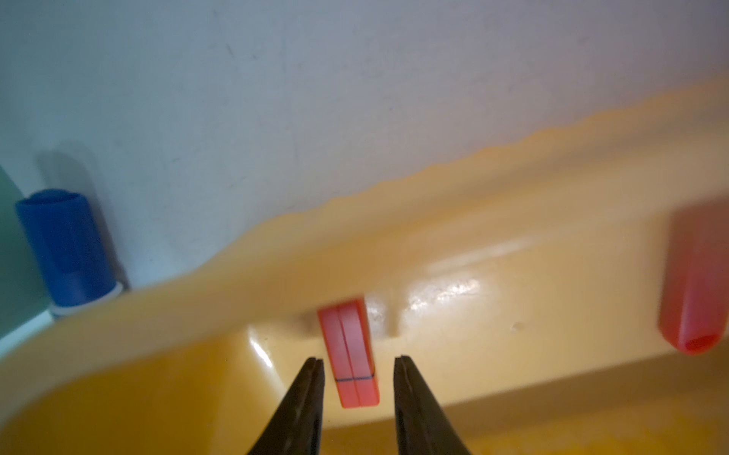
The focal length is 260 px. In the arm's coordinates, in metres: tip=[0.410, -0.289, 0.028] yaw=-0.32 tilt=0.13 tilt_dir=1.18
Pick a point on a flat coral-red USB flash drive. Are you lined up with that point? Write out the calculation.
Flat coral-red USB flash drive: pixel (352, 355)
Where the gripper would land: (362, 358)
Offset right in the image ≈ -0.004 m
Offset up in the image ≈ 0.002 m
Image right, in the arm's axes = (cos(yaw), sin(yaw)) = (cos(-0.32), sin(-0.32)) = (0.949, -0.315)
Image up, in the arm's axes = (-sin(yaw), cos(yaw)) = (0.315, 0.949)
Move = offset right × image right + offset up × image up = -0.004 × (0.949, -0.315) + 0.002 × (0.315, 0.949) = (-0.003, 0.003) m
Goal = tip + move = (0.410, -0.289) + (-0.003, 0.003) = (0.407, -0.286) m
Length of the move = √((-0.003)² + 0.003²) = 0.004 m
Lined up (within 0.02 m)? 0.004 < 0.02, so yes
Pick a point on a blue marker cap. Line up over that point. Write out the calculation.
Blue marker cap: pixel (67, 248)
Where the gripper would land: (362, 358)
Offset right in the image ≈ -0.093 m
Offset up in the image ≈ 0.046 m
Image right, in the arm's axes = (cos(yaw), sin(yaw)) = (cos(-0.32), sin(-0.32)) = (0.949, -0.315)
Image up, in the arm's axes = (-sin(yaw), cos(yaw)) = (0.315, 0.949)
Move = offset right × image right + offset up × image up = -0.093 × (0.949, -0.315) + 0.046 × (0.315, 0.949) = (-0.074, 0.073) m
Goal = tip + move = (0.410, -0.289) + (-0.074, 0.073) = (0.336, -0.216) m
Length of the move = √((-0.074)² + 0.073²) = 0.104 m
Lined up already (within 0.02 m)? 0.104 ≥ 0.02, so no
